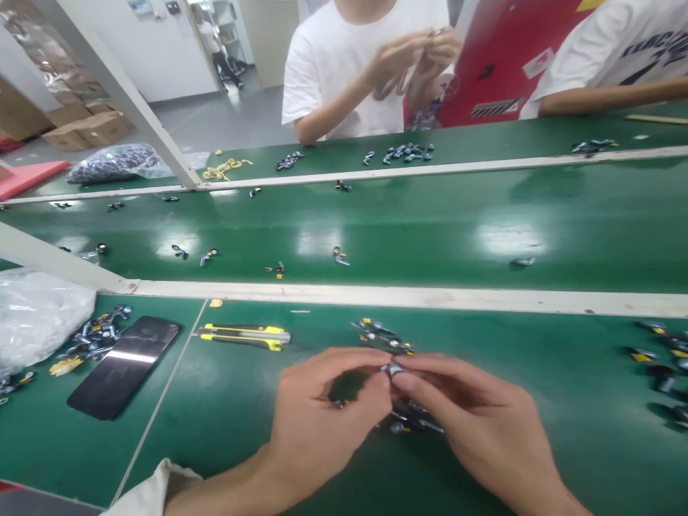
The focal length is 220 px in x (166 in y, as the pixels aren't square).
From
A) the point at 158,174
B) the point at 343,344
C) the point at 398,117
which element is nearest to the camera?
the point at 343,344

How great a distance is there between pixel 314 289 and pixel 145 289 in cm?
33.0

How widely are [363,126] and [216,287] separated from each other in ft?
2.828

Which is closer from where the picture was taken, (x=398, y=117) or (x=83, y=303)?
(x=83, y=303)

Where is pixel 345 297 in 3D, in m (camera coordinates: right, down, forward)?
(0.001, 0.083, 0.359)

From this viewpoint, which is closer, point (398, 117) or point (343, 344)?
point (343, 344)

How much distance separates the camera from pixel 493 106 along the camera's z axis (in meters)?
2.193

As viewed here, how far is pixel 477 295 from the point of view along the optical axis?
373 mm

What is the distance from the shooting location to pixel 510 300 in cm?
37.1

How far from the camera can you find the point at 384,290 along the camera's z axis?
372 millimetres

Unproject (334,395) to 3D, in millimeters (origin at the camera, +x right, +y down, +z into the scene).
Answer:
(-9, 169, 205)

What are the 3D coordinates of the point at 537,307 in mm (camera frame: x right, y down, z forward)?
(257, 90, 367)

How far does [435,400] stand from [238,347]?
24.2 cm

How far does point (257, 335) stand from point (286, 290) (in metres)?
0.106

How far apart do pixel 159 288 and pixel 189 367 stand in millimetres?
203

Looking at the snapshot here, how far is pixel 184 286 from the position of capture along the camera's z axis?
36.7cm

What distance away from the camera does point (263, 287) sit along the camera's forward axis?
14.50 inches

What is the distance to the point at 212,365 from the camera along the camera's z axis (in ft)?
0.905

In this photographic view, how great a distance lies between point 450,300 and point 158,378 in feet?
1.461

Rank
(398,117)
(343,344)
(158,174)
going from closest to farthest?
(343,344) < (158,174) < (398,117)

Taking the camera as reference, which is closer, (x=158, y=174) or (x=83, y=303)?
(x=83, y=303)

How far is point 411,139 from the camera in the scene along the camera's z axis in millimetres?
1005

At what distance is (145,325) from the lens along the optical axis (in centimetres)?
30.1
